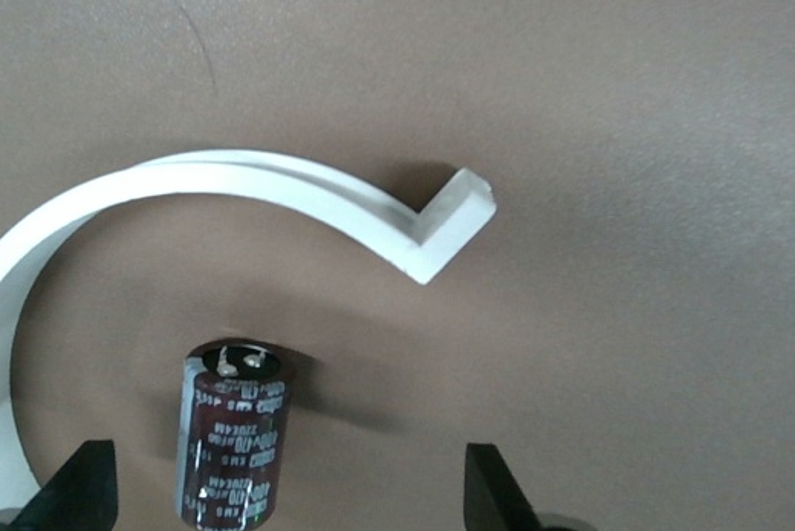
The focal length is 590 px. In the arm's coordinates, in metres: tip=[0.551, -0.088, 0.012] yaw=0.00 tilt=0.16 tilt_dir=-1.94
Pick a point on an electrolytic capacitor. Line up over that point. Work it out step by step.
Electrolytic capacitor: at (236, 383)
Where the gripper would land: (297, 436)
Offset right in the picture ≈ -0.012 m
Offset up in the picture ≈ 0.031 m
Picture right, in the arm's axes = (cos(yaw), sin(yaw)) = (cos(0.00), sin(0.00)) = (1.000, 0.000)
Picture up, in the arm's axes = (-sin(yaw), cos(yaw)) = (0.000, 1.000)
Move = offset right × picture right + offset up × picture up = -0.012 × (1.000, 0.000) + 0.031 × (0.000, 1.000) = (-0.012, 0.031) m
Goal = tip + move = (0.551, -0.088) + (-0.012, 0.031) = (0.539, -0.057) m
Distance to move = √((-0.012)² + 0.031²) = 0.033 m
Lined up already (within 0.02 m)? 0.033 ≥ 0.02, so no
